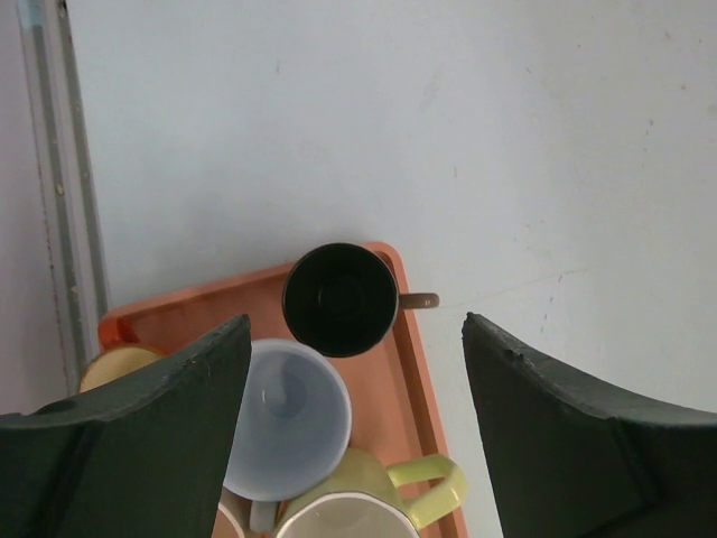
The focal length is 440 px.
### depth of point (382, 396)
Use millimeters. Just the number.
336

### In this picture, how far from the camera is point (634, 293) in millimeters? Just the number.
372

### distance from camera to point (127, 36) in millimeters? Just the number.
363

